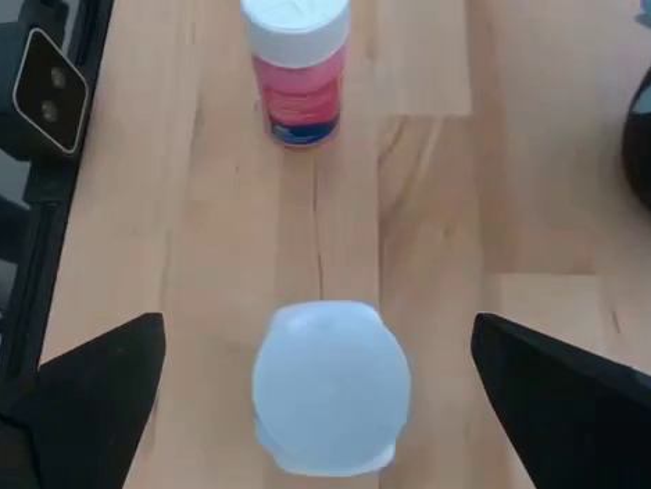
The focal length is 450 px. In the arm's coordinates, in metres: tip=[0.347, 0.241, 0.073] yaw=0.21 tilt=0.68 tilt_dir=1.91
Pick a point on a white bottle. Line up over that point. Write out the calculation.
White bottle: at (329, 389)
Spot straight below the gripper: (326, 332)
Offset right in the image ~ 0.000 m
Offset up in the image ~ -0.013 m
Image right, in the arm's axes = (cos(yaw), sin(yaw)) = (cos(0.21), sin(0.21)) = (0.978, 0.208)
Image up, in the arm's axes = (-sin(yaw), cos(yaw)) = (-0.208, 0.978)
Move = offset right * image right + offset up * image up = 0.000 * (0.978, 0.208) + (-0.013) * (-0.208, 0.978) = (0.003, -0.013) m
Target = tip + move = (0.347, 0.241) + (0.003, -0.013) = (0.350, 0.228) m
Length of the move = sqrt(0.003**2 + (-0.013)**2) = 0.013 m
Already lined up (within 0.02 m)? 0.013 < 0.02, so yes
